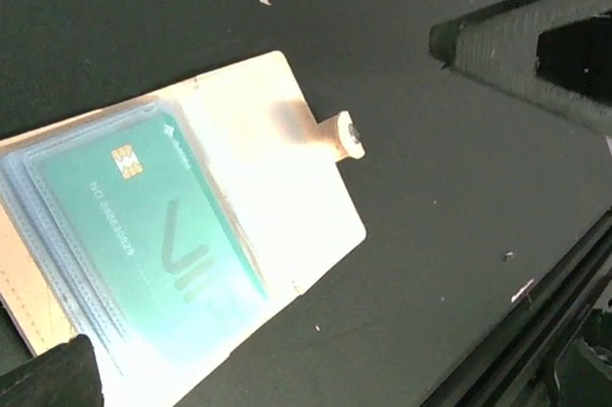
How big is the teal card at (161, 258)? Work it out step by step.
Real size ≈ 8.9 cm
Edge pixels: (94, 132), (212, 353)
Size in pixels = √((212 - 94)² + (353 - 132)²) = 251 px
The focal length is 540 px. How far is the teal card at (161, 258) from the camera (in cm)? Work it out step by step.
Distance = focal length × real size / size in pixels = 540 × 8.9 / 251 = 19.1 cm
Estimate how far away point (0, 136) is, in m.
0.169
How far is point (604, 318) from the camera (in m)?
0.442
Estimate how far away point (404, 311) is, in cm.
29.4
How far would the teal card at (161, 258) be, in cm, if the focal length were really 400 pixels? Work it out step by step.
Distance = focal length × real size / size in pixels = 400 × 8.9 / 251 = 14.2 cm
